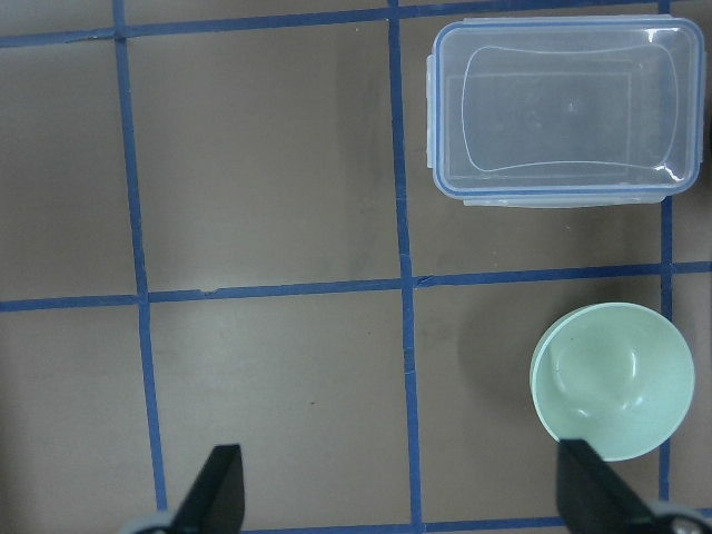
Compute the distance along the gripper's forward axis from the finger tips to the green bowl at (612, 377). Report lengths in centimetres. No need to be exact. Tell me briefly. The green bowl at (612, 377) is 31 cm ahead.
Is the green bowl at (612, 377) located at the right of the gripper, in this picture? yes
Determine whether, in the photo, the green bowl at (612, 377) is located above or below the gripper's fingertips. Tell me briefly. The green bowl at (612, 377) appears above the gripper's fingertips in the photo.
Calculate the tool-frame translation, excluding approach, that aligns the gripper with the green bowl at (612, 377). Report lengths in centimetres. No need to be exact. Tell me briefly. It's 22 cm to the right and 8 cm down.
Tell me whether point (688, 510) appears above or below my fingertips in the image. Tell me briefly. Point (688, 510) appears below the fingertips in the image.
